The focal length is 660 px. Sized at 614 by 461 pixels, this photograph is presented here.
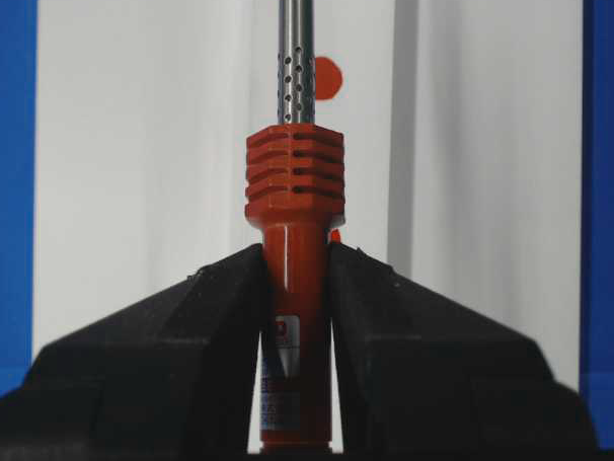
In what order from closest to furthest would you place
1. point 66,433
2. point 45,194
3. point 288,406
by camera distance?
point 66,433 → point 288,406 → point 45,194

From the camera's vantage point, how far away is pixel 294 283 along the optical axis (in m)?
0.149

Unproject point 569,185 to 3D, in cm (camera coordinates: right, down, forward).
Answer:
(10.8, -1.8, 27.4)

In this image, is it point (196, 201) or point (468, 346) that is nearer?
point (468, 346)

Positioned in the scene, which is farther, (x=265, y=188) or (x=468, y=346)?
(x=265, y=188)

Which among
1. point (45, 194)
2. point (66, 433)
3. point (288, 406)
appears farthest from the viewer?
point (45, 194)

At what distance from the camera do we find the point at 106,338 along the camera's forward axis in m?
0.085

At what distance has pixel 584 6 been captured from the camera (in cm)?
27.9

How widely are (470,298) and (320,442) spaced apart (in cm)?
14.2

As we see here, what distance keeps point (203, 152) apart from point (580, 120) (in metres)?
0.157

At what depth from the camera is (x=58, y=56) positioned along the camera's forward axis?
269 mm

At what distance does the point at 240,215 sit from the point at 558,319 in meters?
0.136

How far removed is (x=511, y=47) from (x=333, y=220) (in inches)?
6.44

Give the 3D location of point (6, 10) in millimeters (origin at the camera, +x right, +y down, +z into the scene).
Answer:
(-123, -90, 269)

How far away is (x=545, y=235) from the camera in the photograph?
0.272 m

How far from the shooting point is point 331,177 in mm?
154

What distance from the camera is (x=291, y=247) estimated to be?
0.493ft

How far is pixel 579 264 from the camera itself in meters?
0.272

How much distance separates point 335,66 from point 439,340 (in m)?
0.198

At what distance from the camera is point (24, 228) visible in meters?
0.265

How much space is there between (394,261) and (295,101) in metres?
0.126

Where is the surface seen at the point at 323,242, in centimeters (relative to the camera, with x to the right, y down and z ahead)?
(0.4, 0.3, 15.3)
